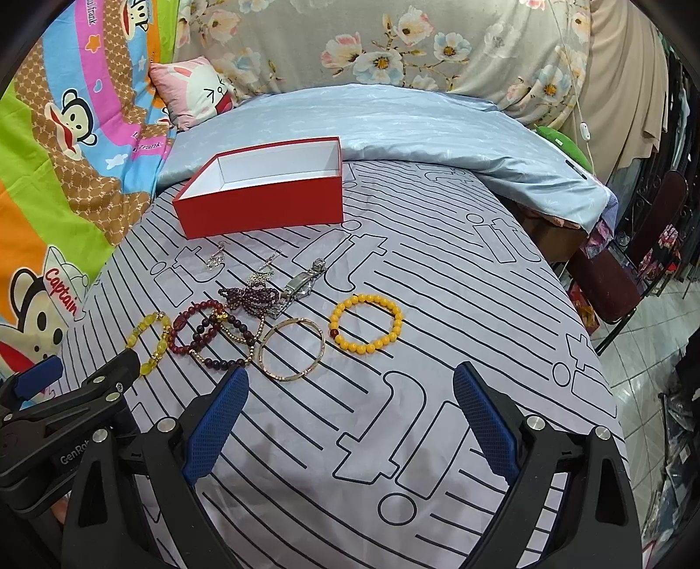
the surface at (x=419, y=413) camera distance ... 19 cm
which farther the surface at (x=245, y=145) or the surface at (x=533, y=133) ... the surface at (x=533, y=133)
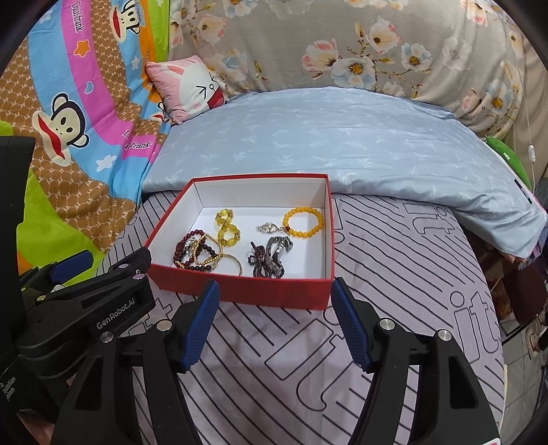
the surface at (x=339, y=103) camera distance ... 73 cm
which farther the surface at (x=306, y=70) or the surface at (x=218, y=346) ... the surface at (x=306, y=70)
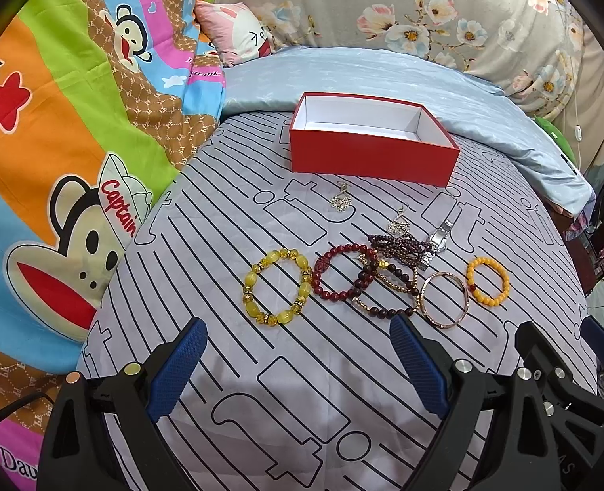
the surface at (x=352, y=266) camera distance ... 23 cm
which farther the surface at (x=174, y=105) or the surface at (x=153, y=184) ... the surface at (x=174, y=105)
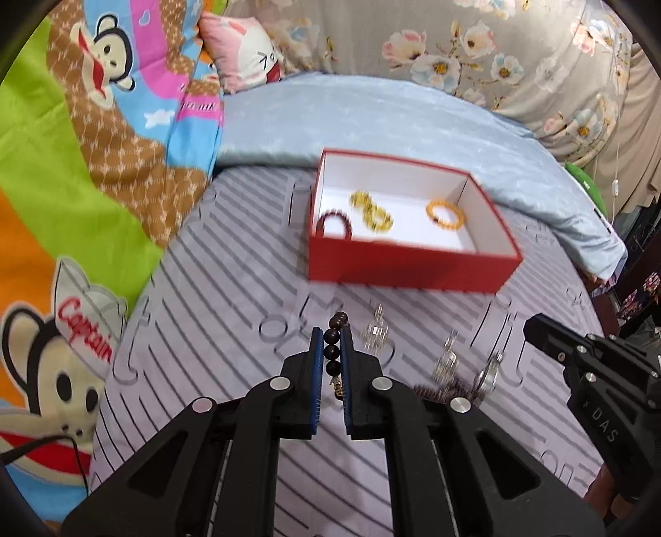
the surface at (x=345, y=249) camera distance ... 22 cm
which farther the surface at (x=401, y=250) or the surface at (x=516, y=103) ... the surface at (x=516, y=103)
